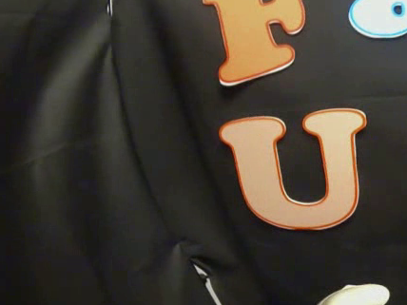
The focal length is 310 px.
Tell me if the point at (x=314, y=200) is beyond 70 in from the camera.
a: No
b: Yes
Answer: a
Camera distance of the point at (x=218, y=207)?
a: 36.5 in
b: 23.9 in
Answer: a
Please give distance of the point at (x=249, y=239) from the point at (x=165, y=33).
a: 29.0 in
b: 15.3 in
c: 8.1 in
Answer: a
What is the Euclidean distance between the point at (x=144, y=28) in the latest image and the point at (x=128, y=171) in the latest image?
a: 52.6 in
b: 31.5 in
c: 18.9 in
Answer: c
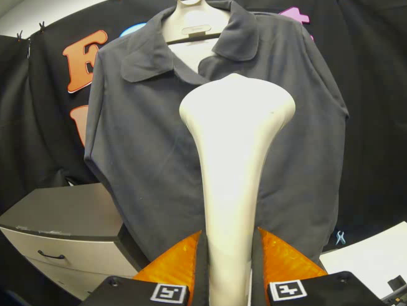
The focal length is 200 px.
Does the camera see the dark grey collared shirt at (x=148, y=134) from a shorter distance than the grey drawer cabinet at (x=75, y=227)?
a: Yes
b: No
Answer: a
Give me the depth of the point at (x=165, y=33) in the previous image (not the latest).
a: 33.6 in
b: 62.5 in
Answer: a
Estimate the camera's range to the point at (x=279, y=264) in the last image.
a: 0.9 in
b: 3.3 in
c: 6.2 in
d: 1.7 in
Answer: b
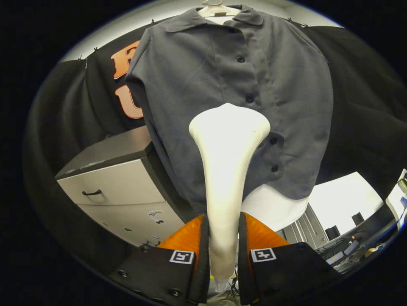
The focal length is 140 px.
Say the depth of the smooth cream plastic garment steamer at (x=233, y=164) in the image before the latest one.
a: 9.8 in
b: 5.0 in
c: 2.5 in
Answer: b
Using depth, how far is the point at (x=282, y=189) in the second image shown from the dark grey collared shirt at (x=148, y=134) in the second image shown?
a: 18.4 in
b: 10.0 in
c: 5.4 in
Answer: b
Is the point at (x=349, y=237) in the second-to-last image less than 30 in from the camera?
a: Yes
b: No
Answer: b
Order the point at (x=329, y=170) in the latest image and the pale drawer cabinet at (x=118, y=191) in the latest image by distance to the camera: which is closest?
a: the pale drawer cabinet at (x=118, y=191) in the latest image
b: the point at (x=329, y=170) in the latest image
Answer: a
